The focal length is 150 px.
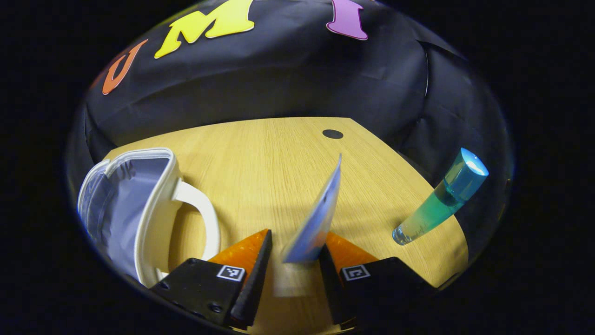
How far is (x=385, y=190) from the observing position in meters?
0.198

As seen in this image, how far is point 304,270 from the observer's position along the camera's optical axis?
0.111 meters

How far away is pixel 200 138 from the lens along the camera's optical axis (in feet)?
0.977

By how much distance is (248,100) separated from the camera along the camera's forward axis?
0.352 m

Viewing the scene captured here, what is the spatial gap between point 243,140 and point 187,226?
0.222 metres

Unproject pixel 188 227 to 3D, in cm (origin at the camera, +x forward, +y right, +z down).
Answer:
(13.2, -13.3, 8.2)

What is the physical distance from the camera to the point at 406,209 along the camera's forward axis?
0.166 metres

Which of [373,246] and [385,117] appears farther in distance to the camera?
[385,117]

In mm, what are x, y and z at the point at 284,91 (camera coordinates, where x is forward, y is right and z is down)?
(353, -33, -243)

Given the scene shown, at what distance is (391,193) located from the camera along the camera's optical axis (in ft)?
0.630

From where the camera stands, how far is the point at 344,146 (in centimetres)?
29.3

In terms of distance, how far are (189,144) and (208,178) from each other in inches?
6.44

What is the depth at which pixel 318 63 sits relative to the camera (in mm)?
302

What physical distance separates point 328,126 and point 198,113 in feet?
1.248

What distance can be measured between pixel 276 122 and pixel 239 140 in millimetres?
129

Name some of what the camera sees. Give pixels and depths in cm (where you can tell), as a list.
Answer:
- standing soft blue squeeze tube [315, 218]
- pale wooden bench [261, 158]: 24.6 cm

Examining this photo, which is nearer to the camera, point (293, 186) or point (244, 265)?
point (244, 265)

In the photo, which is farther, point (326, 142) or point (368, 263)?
point (326, 142)
